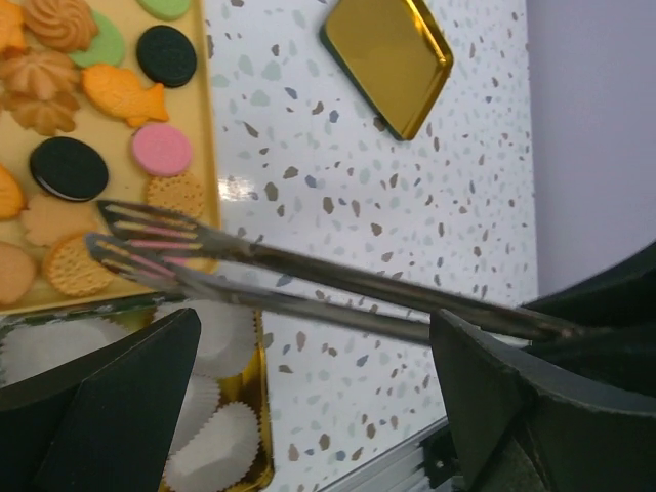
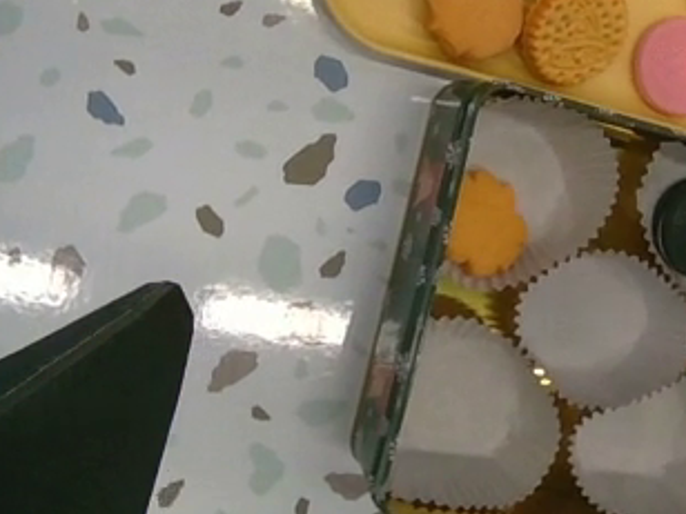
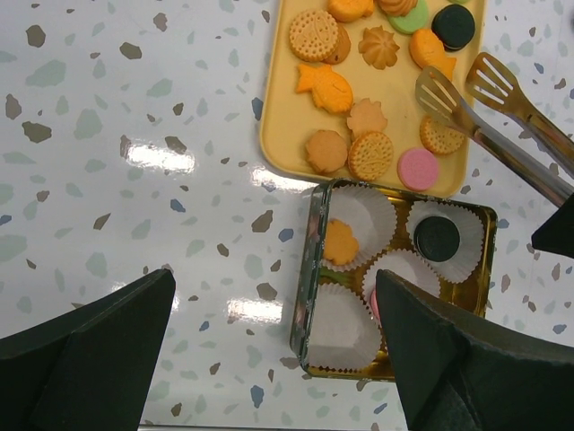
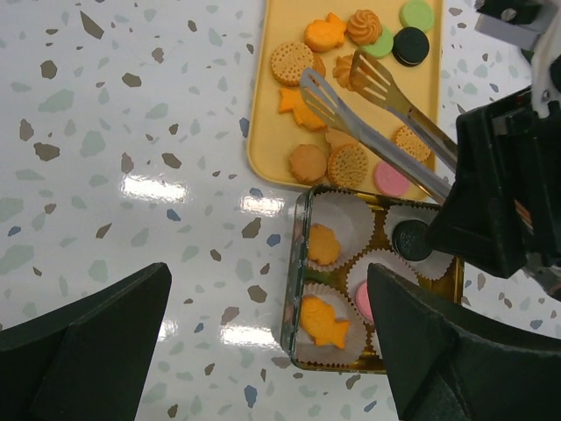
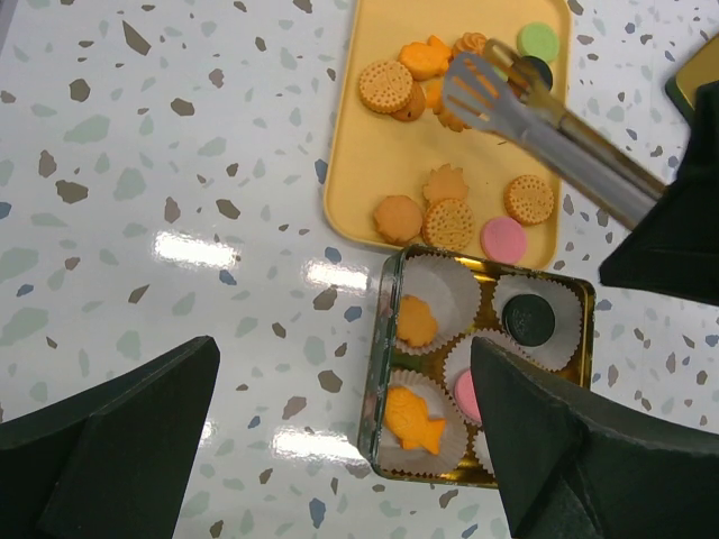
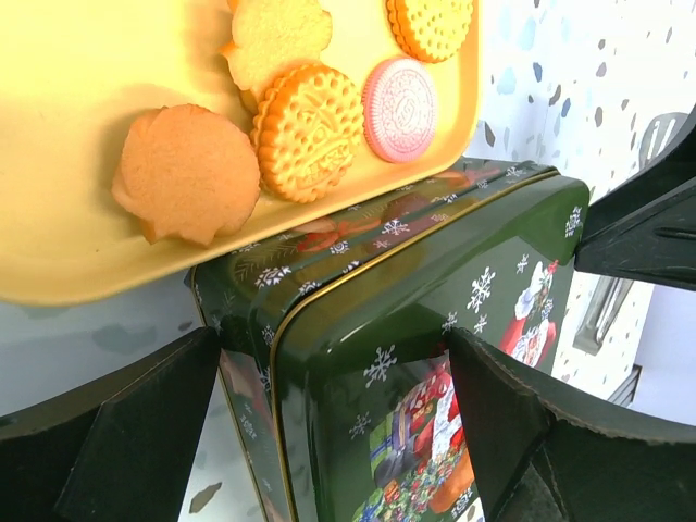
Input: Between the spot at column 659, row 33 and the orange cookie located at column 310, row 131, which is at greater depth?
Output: The spot at column 659, row 33.
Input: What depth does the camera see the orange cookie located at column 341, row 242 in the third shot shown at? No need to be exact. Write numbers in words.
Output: Thirty-three centimetres.
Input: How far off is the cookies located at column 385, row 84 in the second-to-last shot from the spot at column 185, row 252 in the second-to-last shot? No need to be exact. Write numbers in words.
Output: Twenty-two centimetres.
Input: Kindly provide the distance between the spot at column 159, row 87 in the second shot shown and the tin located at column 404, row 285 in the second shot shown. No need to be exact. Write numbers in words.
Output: Twelve centimetres.
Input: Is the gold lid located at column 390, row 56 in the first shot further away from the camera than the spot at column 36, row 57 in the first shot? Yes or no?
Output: Yes.
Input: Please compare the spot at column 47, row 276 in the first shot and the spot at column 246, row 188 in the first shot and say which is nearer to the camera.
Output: The spot at column 47, row 276 in the first shot.
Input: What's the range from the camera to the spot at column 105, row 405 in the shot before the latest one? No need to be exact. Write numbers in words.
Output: Nine centimetres.
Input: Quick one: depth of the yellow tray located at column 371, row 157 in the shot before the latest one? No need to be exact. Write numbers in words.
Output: Thirty-eight centimetres.
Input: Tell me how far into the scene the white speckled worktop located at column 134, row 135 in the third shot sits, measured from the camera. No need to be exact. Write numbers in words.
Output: Thirty-one centimetres.
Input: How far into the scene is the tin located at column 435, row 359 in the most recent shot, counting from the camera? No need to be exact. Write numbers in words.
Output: Fourteen centimetres.
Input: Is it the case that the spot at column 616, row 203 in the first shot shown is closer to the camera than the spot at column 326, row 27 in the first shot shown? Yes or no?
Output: No.
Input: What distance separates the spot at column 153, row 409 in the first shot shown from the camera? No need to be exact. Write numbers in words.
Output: Eleven centimetres.
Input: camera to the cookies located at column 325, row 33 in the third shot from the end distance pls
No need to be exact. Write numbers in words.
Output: Thirty-eight centimetres.
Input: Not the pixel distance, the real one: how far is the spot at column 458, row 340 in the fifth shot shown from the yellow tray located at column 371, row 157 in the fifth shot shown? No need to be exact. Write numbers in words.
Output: Seventeen centimetres.
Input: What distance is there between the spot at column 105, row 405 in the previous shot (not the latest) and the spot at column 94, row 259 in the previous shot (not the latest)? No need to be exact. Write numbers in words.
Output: Twenty-eight centimetres.
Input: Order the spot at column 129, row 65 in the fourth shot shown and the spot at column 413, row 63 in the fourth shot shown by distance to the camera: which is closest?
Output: The spot at column 129, row 65 in the fourth shot shown.
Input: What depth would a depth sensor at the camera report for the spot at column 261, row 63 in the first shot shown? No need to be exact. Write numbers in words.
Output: Thirty-eight centimetres.
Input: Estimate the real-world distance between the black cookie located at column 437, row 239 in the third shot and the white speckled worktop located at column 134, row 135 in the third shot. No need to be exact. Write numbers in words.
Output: Thirty-one centimetres.
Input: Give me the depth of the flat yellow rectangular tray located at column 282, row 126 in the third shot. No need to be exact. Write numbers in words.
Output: Thirty-four centimetres.
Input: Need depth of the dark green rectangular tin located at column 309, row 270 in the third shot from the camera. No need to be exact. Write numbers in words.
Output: Thirty-one centimetres.
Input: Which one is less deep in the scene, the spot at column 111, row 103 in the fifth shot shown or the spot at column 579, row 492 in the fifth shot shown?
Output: The spot at column 579, row 492 in the fifth shot shown.
